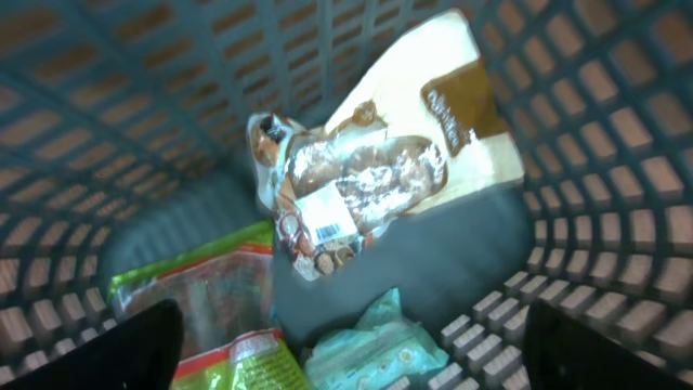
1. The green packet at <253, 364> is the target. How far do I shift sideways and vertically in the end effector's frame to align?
6.8 centimeters to the left; 15.1 centimeters down
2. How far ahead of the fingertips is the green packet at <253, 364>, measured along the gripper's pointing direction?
10.5 centimeters
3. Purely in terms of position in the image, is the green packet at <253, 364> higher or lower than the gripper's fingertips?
lower
